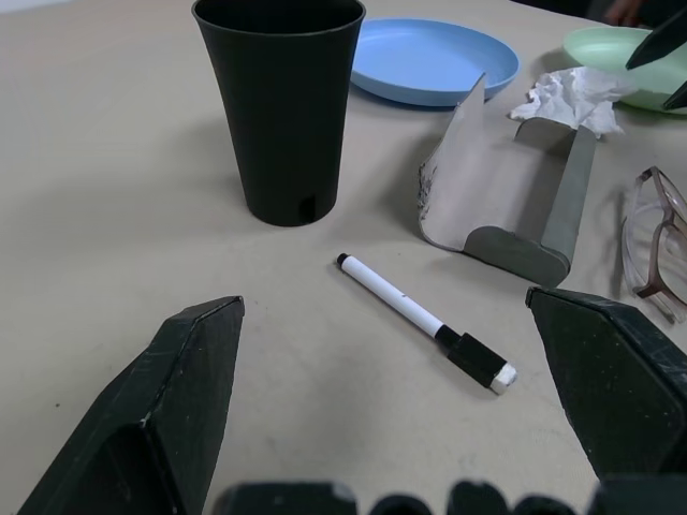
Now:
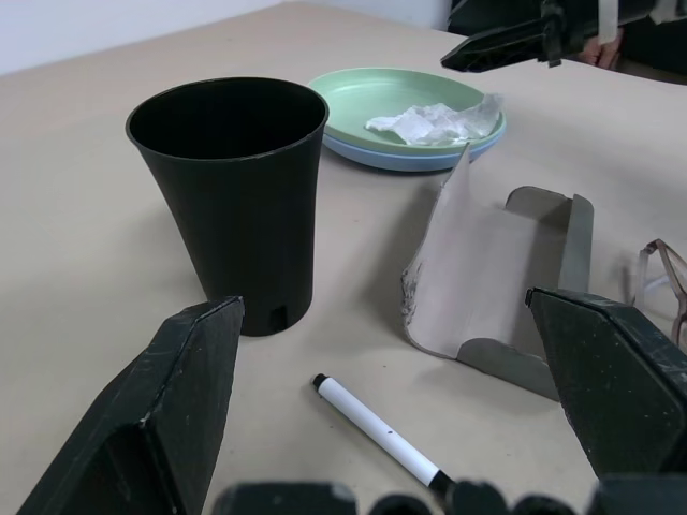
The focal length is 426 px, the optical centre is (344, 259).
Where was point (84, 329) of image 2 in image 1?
[136, 214]
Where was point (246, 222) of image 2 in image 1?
[289, 106]
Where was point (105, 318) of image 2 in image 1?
[155, 206]
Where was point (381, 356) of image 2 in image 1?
[396, 247]
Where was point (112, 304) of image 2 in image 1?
[159, 196]
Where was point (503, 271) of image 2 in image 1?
[509, 189]
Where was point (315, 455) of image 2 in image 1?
[338, 314]
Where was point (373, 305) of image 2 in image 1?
[390, 208]
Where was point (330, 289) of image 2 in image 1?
[352, 194]
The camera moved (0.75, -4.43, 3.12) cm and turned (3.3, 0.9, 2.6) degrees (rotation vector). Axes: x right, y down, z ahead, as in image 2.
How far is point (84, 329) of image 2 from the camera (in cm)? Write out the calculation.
Match in image 1: (136, 214)
Lens distortion: small
Without the rotation = (136, 214) rotated by (-3.3, -0.9, -2.6) degrees = (127, 248)
Shift in y = 248 - 329 = -81 px
Pixels from centre = 248 - 259 = -11 px
Depth = (focal length * move down - pixels from centre * move ahead) / shift = (426 * (-4.43) - (-11) * 3.12) / (-81) = (-1887.18 - (-34.32)) / (-81) = -1852.86 / (-81) = 22.9 cm
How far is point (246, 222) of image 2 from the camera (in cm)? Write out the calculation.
Match in image 1: (289, 106)
Lens distortion: small
Without the rotation = (289, 106) rotated by (-3.3, -0.9, -2.6) degrees = (277, 136)
Shift in y = 136 - 222 = -86 px
Pixels from centre = 136 - 259 = -123 px
Depth = (focal length * move down - pixels from centre * move ahead) / shift = (426 * (-4.43) - (-123) * 3.12) / (-86) = (-1887.18 - (-383.76)) / (-86) = -1503.42 / (-86) = 17.5 cm
